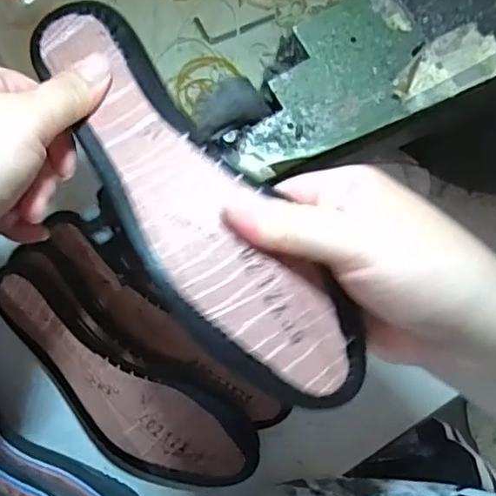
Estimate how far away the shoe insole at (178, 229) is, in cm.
27.5
